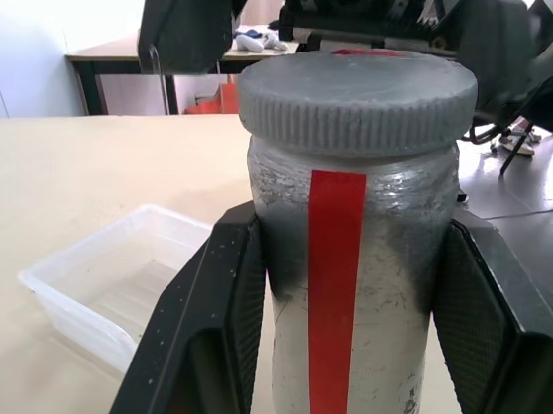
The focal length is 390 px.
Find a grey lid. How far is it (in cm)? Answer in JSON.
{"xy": [403, 102], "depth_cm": 6.3}
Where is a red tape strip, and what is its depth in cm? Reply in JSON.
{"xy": [338, 193], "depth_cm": 6.8}
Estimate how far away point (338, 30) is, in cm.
14.9
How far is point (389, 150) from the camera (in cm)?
6.4
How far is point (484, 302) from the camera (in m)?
0.065
